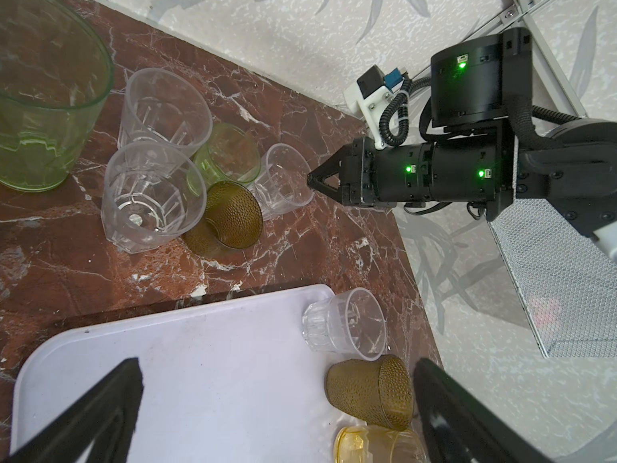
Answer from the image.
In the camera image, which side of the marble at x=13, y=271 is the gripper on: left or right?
right
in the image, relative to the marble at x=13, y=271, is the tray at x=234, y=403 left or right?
right
